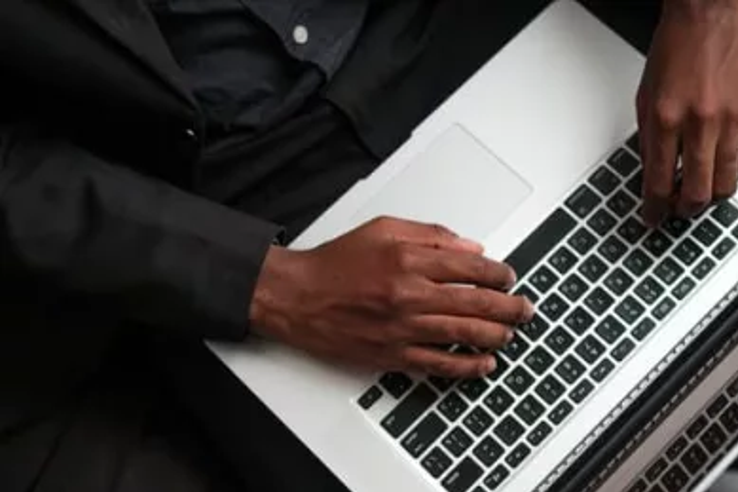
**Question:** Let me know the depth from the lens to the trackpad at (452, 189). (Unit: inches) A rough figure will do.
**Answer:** 58 in from the camera.

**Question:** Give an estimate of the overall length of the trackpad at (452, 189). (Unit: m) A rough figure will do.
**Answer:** That's around 0.12 m.

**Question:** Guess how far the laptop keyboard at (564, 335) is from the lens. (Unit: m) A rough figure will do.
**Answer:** That's 1.42 m.

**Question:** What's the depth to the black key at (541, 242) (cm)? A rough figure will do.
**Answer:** About 144 cm from the camera.

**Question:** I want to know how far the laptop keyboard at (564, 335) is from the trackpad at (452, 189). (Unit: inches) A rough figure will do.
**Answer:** Just about 5 in.

